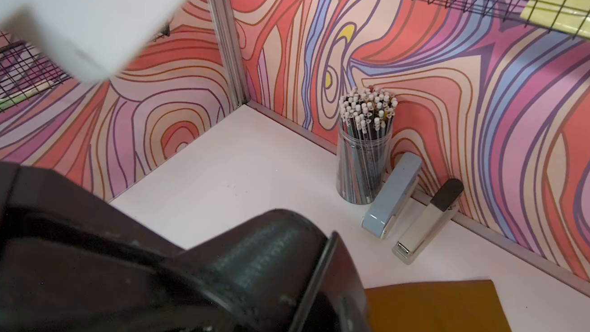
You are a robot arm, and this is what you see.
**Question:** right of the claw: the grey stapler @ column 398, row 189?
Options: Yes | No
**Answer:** Yes

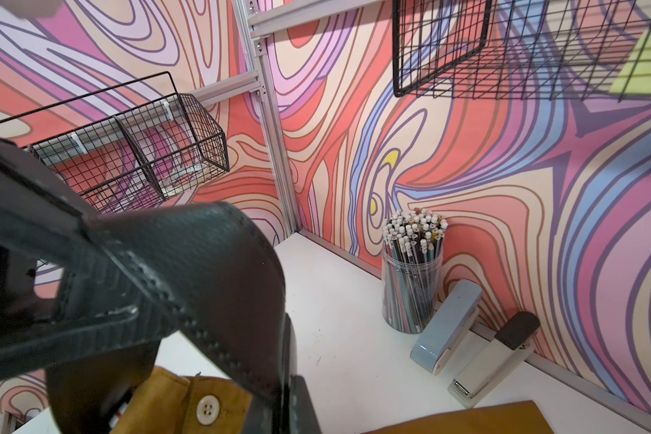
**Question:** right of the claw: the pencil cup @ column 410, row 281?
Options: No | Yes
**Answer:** Yes

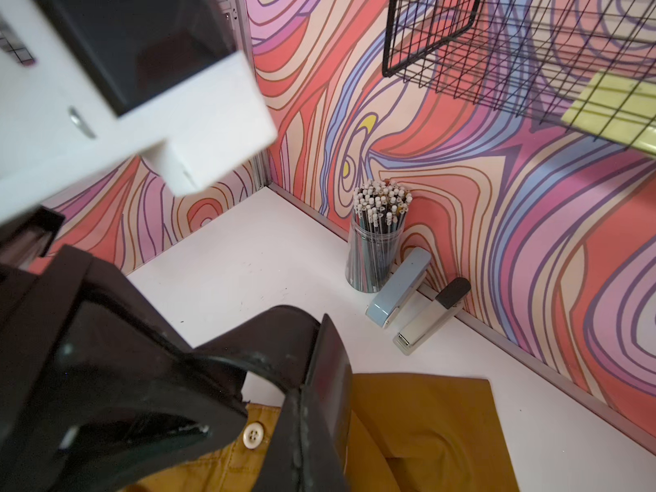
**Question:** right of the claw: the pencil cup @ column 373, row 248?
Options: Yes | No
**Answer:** Yes

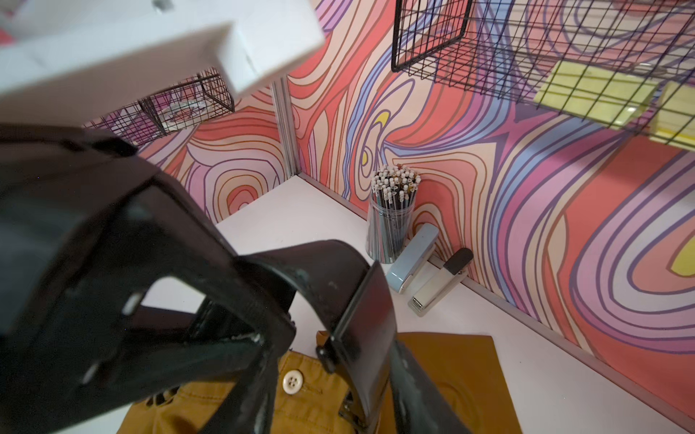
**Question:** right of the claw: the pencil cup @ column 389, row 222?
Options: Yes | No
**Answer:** Yes

